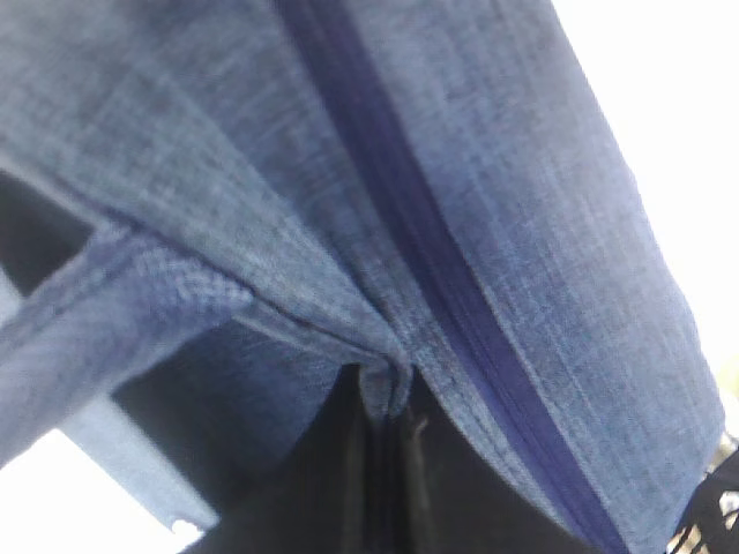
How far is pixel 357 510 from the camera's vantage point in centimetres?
7.2

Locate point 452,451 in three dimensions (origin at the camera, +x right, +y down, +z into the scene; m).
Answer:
(0.012, 0.029, 0.085)

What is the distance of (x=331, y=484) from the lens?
76 millimetres

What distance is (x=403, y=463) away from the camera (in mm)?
83

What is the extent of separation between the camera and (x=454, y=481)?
7.6 centimetres

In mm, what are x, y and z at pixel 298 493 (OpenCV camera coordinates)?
(-10, 30, 74)

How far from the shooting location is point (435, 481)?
7.6cm

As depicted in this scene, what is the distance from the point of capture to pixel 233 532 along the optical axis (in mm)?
64

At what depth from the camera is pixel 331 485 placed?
75mm

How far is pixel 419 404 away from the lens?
100 millimetres

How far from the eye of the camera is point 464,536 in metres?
0.06
